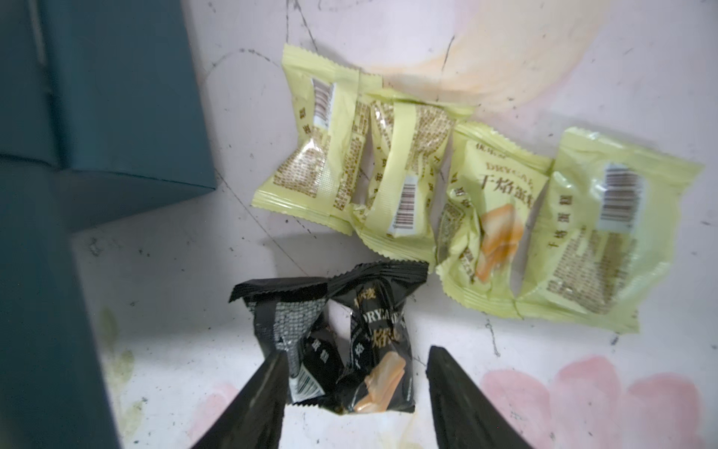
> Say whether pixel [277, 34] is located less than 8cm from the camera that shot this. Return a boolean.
False
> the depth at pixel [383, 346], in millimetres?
113mm.
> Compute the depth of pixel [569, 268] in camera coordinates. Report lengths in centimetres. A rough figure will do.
11cm.
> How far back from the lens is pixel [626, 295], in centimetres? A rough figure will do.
10cm.
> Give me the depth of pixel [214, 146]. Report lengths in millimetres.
160mm.
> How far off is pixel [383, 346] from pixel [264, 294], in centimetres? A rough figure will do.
6cm.
